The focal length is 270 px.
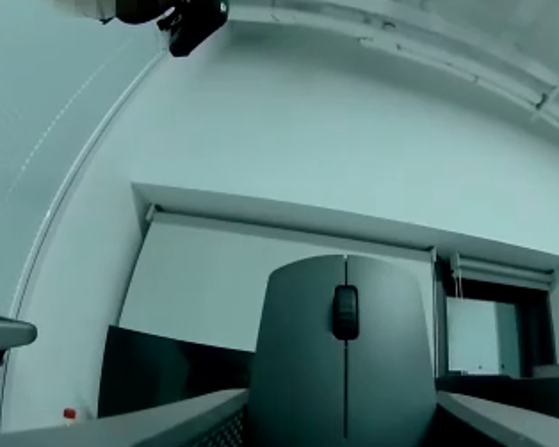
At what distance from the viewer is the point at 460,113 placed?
1390 millimetres

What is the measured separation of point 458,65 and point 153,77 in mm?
1520

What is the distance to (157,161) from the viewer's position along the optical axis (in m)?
1.162

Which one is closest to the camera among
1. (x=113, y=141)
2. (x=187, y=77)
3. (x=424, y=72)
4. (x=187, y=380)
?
(x=187, y=380)

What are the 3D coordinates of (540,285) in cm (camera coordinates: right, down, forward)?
(138.5, 29.5, 98.7)

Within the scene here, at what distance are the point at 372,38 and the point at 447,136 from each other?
665 millimetres

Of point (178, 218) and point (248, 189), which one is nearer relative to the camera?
point (248, 189)

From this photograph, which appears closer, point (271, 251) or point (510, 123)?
point (271, 251)

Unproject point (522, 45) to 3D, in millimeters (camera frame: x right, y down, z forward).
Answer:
(1708, -1470, 1363)

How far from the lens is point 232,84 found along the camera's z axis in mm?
1441

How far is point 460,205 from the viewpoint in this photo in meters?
1.021

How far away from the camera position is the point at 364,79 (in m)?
1.499

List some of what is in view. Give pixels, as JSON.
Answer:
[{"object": "dark mouse", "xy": [344, 398]}]

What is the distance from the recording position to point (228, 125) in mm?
1264

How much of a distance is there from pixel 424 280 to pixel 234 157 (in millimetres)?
962

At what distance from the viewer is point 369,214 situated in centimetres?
99.8

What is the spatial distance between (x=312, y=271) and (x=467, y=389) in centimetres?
40.5

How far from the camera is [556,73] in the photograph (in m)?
0.973
